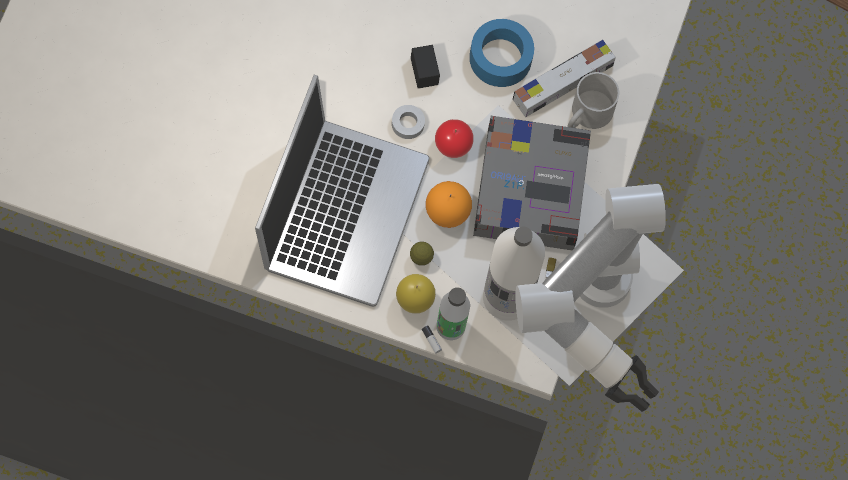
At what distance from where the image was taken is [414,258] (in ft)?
16.88

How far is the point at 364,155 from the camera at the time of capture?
5228 mm

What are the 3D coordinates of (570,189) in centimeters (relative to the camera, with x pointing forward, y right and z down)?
(517.6, 26.0, -9.0)

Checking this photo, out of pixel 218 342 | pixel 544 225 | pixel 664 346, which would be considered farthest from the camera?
pixel 664 346

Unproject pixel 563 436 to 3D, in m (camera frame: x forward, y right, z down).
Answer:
(5.883, 0.282, 0.397)

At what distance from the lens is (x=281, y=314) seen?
19.485ft

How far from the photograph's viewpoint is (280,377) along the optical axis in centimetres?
471.5

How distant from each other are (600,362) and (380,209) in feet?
2.04

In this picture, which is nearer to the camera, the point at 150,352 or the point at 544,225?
the point at 150,352

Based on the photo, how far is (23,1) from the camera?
5.31 m

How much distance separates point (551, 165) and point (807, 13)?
1.27 metres

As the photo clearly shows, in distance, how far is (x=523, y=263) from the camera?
4.91m

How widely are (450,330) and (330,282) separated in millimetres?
235

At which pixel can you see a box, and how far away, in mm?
[532, 180], 5178 mm

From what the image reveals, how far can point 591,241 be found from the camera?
4.75 m

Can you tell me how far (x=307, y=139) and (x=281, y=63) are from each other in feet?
0.71

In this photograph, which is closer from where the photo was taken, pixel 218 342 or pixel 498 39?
pixel 218 342

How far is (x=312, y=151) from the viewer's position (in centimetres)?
521.5
